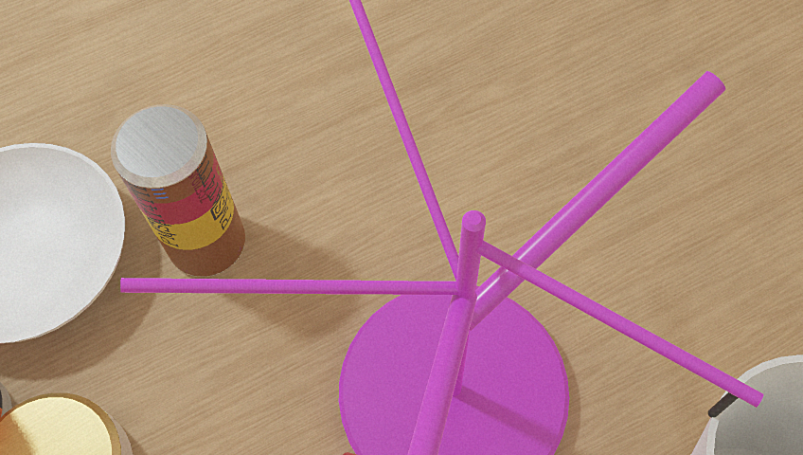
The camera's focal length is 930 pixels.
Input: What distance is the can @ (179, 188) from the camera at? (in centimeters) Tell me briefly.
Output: Looks like 50.8 cm.
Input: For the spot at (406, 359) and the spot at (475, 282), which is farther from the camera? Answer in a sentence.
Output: It would be the spot at (406, 359).
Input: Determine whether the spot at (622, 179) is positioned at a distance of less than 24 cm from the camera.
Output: nope
